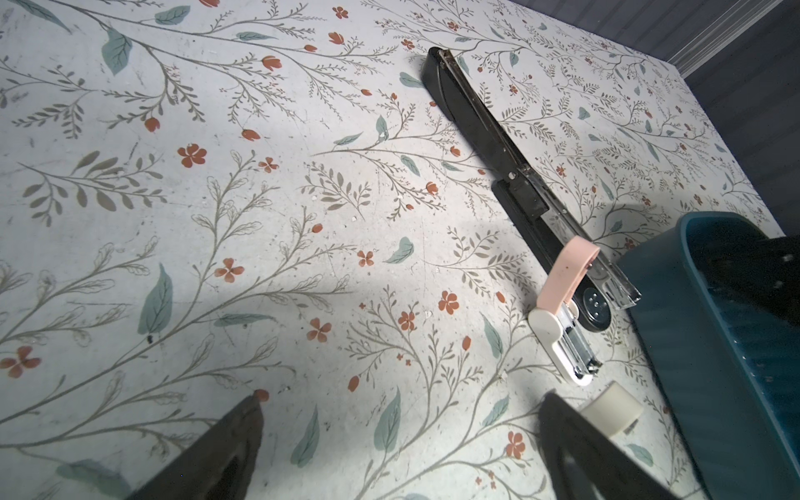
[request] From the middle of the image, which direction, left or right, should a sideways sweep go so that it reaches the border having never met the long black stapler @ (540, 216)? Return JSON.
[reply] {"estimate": "left"}
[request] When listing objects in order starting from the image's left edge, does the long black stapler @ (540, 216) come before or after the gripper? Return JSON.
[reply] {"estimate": "after"}
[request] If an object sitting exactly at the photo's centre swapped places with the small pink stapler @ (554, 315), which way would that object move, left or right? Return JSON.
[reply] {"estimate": "right"}
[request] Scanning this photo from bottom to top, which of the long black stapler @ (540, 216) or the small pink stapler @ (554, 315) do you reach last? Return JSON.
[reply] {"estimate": "the long black stapler"}
